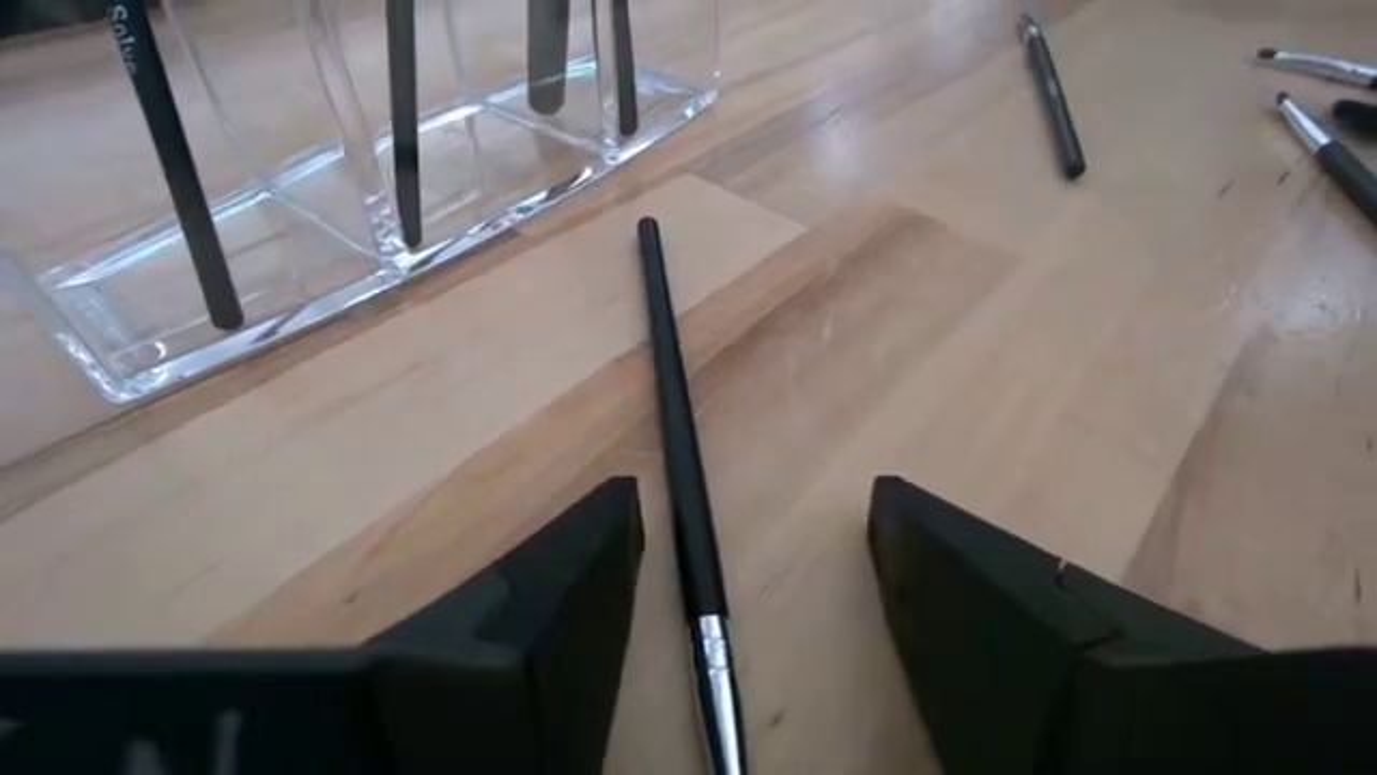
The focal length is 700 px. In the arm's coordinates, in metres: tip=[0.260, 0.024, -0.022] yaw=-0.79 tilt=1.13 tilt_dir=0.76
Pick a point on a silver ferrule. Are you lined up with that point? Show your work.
Silver ferrule: at (711, 625)
Going straight down, the gripper lands at: (758, 515)
Gap right in the picture: about -0.008 m
Gap up in the picture: about -0.021 m
Picture right, in the arm's axes = (cos(yaw), sin(yaw)) = (cos(-0.79), sin(-0.79)) = (0.704, -0.710)
Picture up, in the arm's axes = (-sin(yaw), cos(yaw)) = (0.710, 0.704)
Move = gap right * picture right + gap up * picture up = -0.008 * (0.704, -0.710) + (-0.021) * (0.710, 0.704) = (-0.021, -0.009) m
Target = tip + move = (0.260, 0.024) + (-0.021, -0.009) = (0.239, 0.015) m
Distance to move = sqrt((-0.021)^2 + (-0.009)^2) = 0.023 m
Lined up (within 0.02 m)? 0.023 >= 0.02, so no
